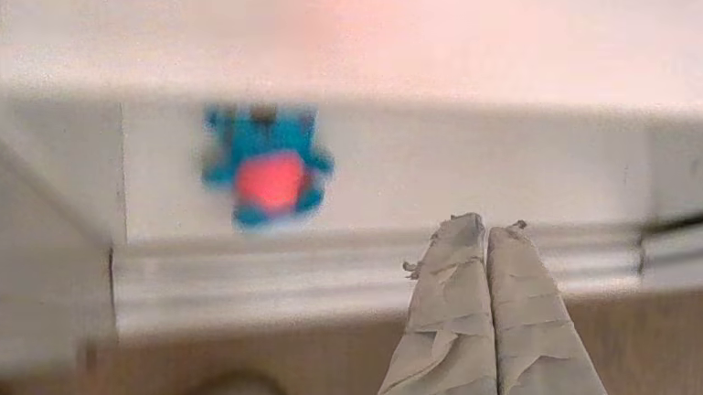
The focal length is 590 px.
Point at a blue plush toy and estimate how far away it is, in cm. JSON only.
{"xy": [272, 167], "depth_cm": 68.3}
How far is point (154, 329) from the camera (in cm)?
70.3
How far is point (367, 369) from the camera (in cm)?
84.0
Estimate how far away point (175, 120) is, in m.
0.72
